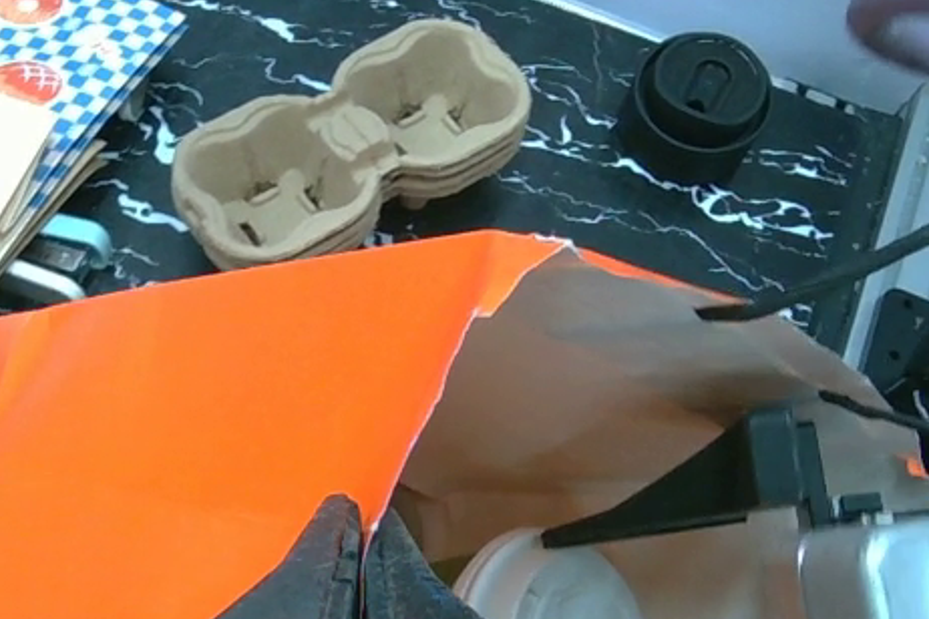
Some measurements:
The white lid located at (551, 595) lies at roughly 29.4 cm from the camera.
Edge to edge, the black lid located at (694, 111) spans 8.2 cm.
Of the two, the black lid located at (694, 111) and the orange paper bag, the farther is the black lid.
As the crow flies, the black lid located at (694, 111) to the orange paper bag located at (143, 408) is 44.7 cm.
